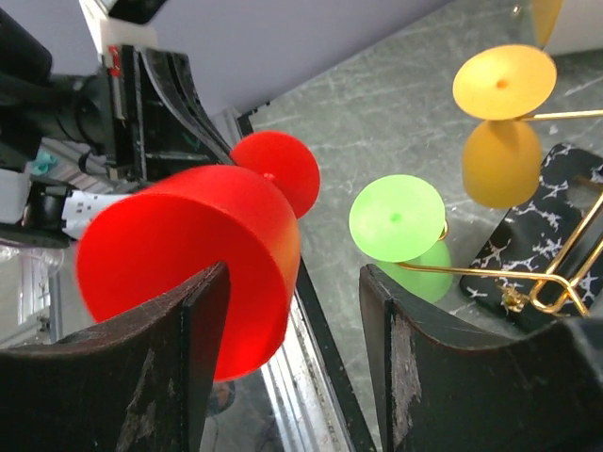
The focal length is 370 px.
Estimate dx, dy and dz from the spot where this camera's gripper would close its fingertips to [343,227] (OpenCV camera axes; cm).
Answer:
(6.0, -1.0, 45.9)

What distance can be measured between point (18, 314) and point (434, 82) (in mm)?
956

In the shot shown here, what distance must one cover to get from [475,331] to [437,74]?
670mm

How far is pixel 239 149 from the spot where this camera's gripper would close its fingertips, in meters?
0.155

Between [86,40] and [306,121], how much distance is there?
0.375 meters

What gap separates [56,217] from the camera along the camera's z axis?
50.1cm

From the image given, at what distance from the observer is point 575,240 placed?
0.826 feet

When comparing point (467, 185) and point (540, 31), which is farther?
point (540, 31)

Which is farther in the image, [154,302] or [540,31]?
[540,31]

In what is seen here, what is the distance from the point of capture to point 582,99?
1.821 feet

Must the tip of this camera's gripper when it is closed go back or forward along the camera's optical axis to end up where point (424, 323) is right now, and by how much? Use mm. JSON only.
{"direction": "back", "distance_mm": 69}

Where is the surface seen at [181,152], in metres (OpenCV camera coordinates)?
(-0.094, -0.053, 0.274)

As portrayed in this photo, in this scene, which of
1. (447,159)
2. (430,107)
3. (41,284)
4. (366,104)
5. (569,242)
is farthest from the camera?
(41,284)

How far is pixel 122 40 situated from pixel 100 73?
0.029 meters

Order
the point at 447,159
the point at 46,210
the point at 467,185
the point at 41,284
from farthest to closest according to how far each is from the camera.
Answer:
the point at 41,284 > the point at 447,159 > the point at 46,210 > the point at 467,185

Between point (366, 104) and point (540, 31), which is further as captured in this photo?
point (366, 104)

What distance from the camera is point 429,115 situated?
628mm

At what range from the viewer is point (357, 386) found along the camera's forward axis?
0.520 metres

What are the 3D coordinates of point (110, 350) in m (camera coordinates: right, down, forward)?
(-0.034, 0.022, 0.063)

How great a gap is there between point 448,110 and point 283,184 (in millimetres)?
453

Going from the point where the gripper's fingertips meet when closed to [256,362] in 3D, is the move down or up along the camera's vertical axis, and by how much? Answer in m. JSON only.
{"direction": "down", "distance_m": 0.044}

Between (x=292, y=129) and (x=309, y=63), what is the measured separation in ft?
0.483

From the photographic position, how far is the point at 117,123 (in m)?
0.262

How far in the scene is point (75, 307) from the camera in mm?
734

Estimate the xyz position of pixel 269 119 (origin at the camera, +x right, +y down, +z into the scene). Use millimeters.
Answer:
(-77, -207, 737)

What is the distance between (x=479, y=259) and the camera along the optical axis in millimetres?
508

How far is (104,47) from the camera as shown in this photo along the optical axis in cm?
24.9
